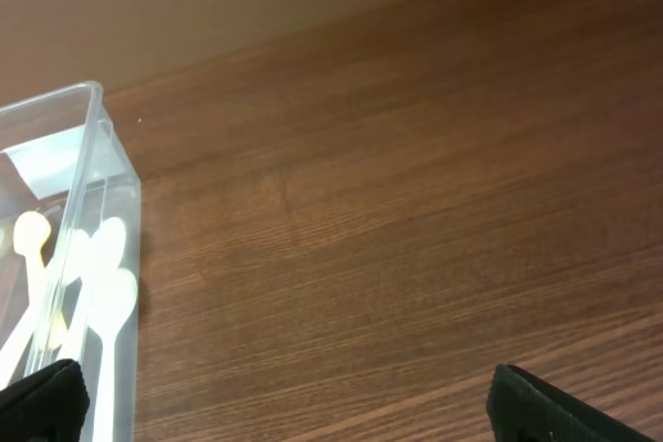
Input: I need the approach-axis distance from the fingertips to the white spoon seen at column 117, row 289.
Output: 17.9cm.
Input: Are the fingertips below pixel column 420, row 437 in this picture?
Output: No.
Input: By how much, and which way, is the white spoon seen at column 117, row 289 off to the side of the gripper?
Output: Left 12.1cm.
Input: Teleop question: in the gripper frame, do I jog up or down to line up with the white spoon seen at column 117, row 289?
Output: Down.
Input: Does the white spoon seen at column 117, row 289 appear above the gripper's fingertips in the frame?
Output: Yes.
